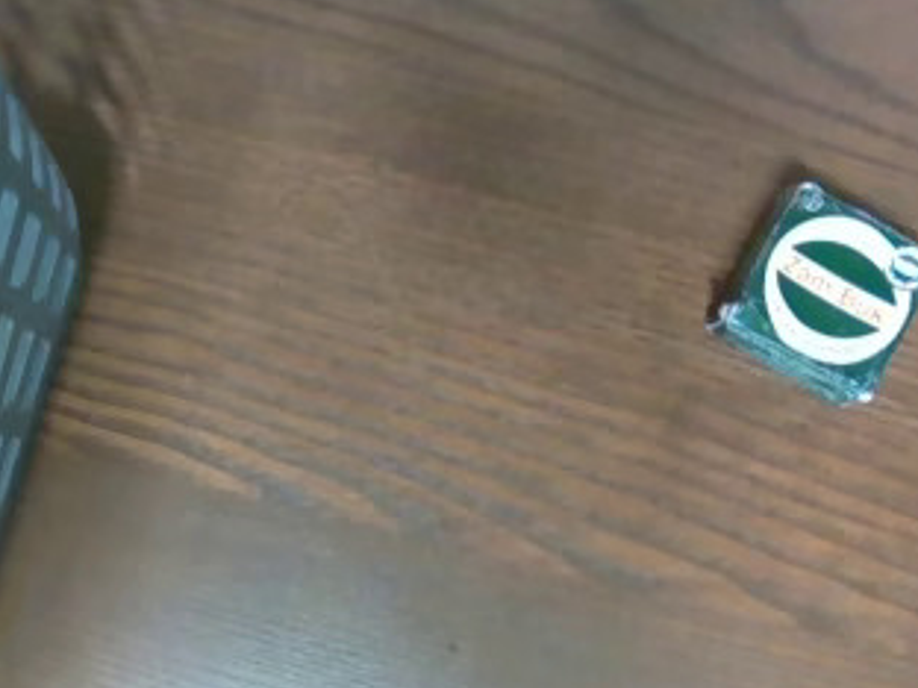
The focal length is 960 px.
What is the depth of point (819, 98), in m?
0.385
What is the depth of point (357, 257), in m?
0.387
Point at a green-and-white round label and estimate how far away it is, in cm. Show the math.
Location: (840, 280)
Edge pixels: (770, 256), (904, 323)
Size in the image = √((904 - 770)² + (323 - 256)²) = 150 px
Physical size ≈ 5.6 cm
Distance = focal length × physical size / size in the image = 960 × 5.6 / 150 = 35.8 cm
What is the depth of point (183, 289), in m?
0.387
